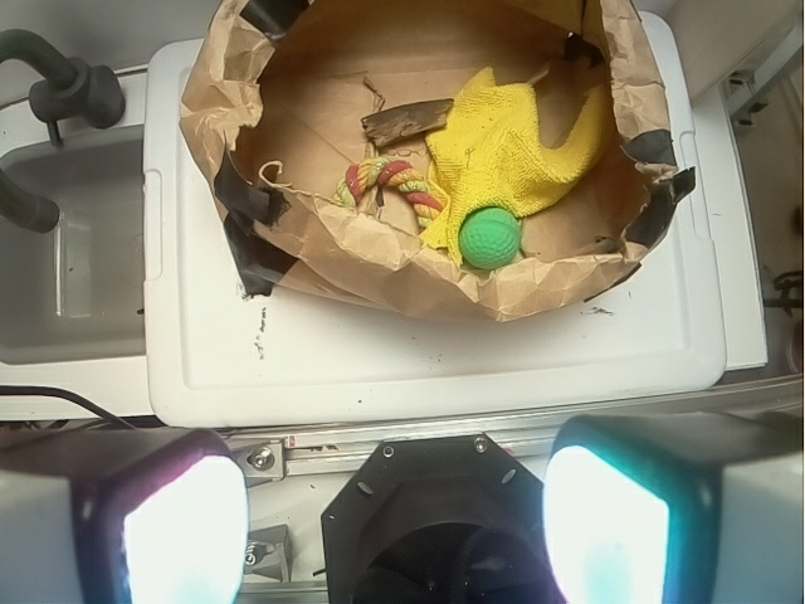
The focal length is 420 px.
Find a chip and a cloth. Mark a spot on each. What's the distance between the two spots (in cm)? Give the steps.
Chip: pixel (405, 121), depth ≈ 27.5 cm
Cloth: pixel (517, 145), depth ≈ 25.1 cm
Difference across the image ≈ 7.2 cm
Depth difference = 27.5 − 25.1 = 2.4 cm
Distance = √(difference across the image² + depth difference²) = √(7.2² + 2.4²) = 7.6 cm
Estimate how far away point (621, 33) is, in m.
0.185
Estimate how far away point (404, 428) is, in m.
0.278
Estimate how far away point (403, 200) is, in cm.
28.0
